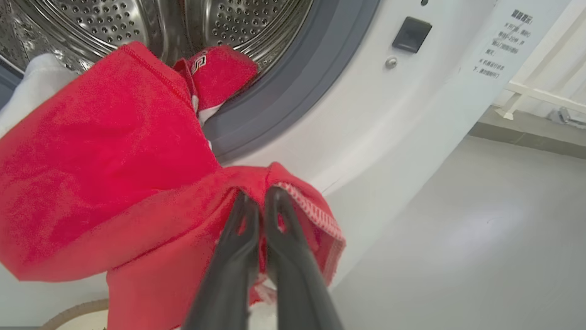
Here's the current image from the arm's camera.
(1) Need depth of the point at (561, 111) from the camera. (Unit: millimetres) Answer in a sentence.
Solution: It's about 1621 millimeters away.
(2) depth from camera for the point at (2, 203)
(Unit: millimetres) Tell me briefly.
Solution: Looks like 176 millimeters.
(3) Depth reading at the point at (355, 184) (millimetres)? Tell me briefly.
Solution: Roughly 299 millimeters.
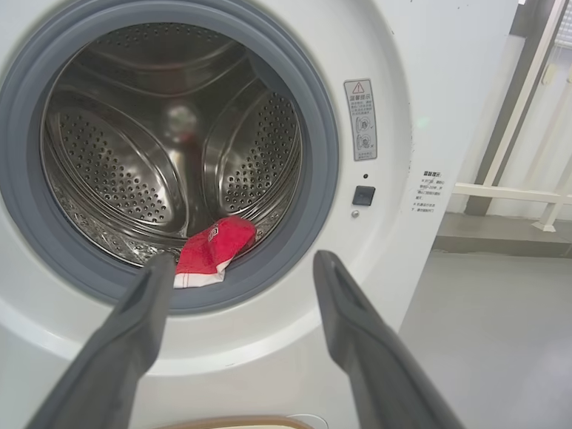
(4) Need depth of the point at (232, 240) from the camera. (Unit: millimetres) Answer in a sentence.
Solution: It's about 467 millimeters away.
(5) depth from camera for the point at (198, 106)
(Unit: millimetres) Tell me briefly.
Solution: Looks like 673 millimeters.
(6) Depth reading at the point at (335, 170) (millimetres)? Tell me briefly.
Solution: Roughly 385 millimeters.
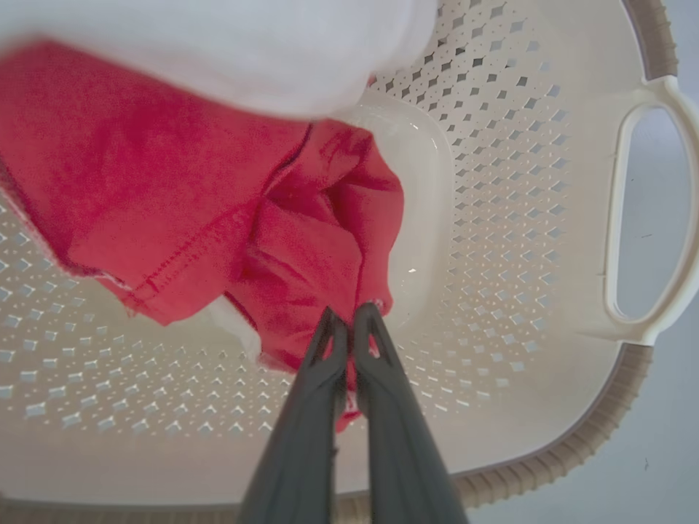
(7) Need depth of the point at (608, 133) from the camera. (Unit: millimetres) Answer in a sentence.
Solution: It's about 140 millimeters away.
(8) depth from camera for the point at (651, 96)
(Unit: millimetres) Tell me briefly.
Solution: Looks like 121 millimeters.
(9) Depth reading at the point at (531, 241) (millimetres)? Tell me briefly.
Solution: Roughly 177 millimeters.
